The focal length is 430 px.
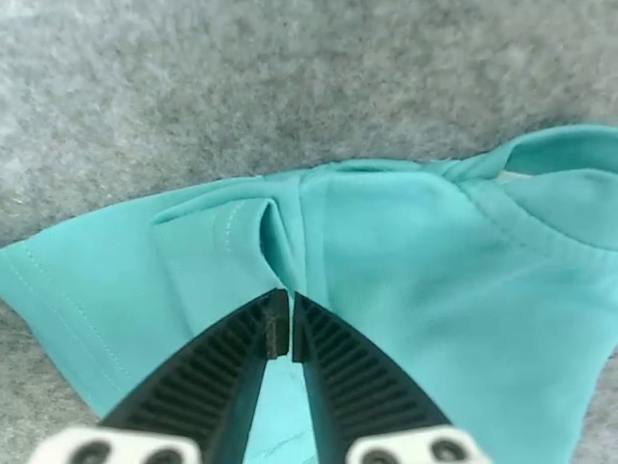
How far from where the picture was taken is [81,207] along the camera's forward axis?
0.145m

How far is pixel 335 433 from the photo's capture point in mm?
81

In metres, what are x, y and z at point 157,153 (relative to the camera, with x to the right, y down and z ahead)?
(-0.051, -0.025, 0.138)

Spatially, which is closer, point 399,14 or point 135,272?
point 399,14

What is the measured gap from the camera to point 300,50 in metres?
0.125

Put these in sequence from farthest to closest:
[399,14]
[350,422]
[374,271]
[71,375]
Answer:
[71,375] > [374,271] > [399,14] > [350,422]

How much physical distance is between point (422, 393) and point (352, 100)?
85 mm

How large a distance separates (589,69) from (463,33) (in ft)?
0.130

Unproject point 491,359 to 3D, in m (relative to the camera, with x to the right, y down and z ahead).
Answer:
(0.063, 0.046, 0.160)

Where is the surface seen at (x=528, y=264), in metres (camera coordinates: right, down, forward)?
(0.066, 0.010, 0.138)

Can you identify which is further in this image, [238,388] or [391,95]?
[391,95]

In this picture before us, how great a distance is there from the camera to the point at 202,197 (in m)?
0.139

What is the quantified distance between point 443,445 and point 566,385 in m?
0.112

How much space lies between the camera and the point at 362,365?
3.91 inches

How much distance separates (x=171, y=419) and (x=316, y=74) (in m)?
0.097

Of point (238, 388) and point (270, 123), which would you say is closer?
point (238, 388)

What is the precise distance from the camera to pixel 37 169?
138mm

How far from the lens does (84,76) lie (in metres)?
0.127

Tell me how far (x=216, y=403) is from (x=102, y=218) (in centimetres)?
8.7

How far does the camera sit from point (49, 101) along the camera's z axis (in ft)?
0.424

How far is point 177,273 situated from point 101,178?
0.039 meters

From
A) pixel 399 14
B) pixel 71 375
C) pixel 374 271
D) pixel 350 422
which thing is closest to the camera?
pixel 350 422

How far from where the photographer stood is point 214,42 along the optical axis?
0.406 ft
